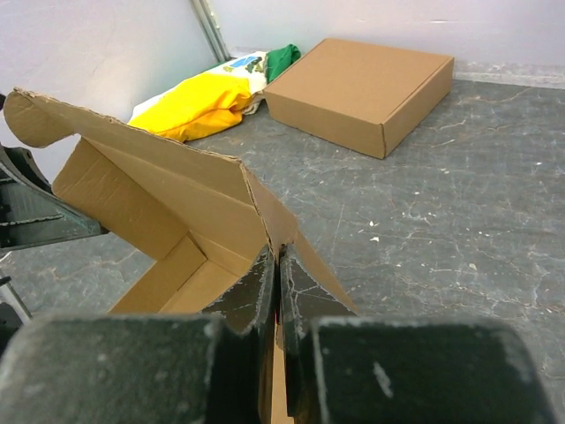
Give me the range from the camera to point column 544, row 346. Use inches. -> 12.1 inches
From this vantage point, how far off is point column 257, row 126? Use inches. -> 26.3 inches
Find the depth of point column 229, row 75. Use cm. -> 70.6 centimetres
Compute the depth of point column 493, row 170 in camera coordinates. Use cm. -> 44.3 centimetres
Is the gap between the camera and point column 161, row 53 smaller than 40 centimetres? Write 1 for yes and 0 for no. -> 0
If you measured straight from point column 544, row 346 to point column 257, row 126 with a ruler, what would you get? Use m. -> 0.541 metres
